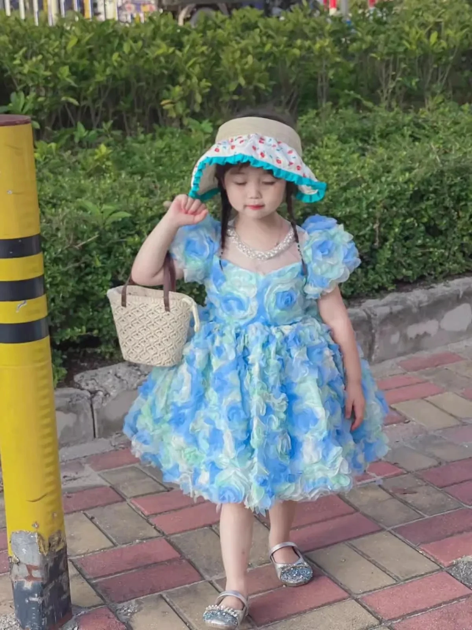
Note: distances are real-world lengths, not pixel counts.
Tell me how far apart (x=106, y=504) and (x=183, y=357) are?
0.89m

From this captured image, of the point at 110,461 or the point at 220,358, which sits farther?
the point at 110,461

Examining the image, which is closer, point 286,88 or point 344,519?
point 344,519

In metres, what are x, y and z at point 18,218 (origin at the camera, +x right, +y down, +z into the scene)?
(-0.51, -0.23, 2.10)

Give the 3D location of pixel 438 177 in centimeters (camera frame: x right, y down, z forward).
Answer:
(103, -70, 451)

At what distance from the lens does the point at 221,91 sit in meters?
5.58

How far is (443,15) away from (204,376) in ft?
15.6

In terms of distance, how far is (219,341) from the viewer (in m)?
2.45

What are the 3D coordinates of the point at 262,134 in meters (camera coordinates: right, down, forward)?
(0.07, -0.48, 2.38)

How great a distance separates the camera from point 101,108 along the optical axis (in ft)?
17.7

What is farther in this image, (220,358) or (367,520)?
(367,520)

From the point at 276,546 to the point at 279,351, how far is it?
2.21ft

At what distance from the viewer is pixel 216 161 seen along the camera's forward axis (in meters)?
2.35

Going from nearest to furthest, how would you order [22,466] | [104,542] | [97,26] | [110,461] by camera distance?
[22,466] < [104,542] < [110,461] < [97,26]

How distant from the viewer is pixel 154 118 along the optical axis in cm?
575

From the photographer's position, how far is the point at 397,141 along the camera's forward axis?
5.35m

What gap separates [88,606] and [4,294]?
0.99 m

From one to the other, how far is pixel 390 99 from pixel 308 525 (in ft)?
13.5

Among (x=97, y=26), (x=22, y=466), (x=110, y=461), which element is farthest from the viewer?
(x=97, y=26)

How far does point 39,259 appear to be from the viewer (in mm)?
2189

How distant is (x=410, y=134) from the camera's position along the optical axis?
5.61 m

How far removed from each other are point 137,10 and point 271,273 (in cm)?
776

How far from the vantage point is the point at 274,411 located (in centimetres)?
239
